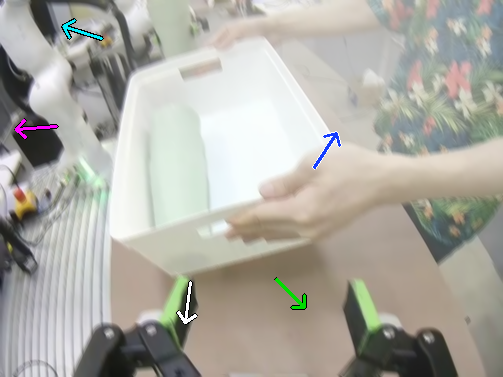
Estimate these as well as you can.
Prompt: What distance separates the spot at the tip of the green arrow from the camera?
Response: 0.43m

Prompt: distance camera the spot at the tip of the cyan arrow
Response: 3.56m

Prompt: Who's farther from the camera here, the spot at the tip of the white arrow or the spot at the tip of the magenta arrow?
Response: The spot at the tip of the magenta arrow

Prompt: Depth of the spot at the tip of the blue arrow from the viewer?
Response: 0.70m

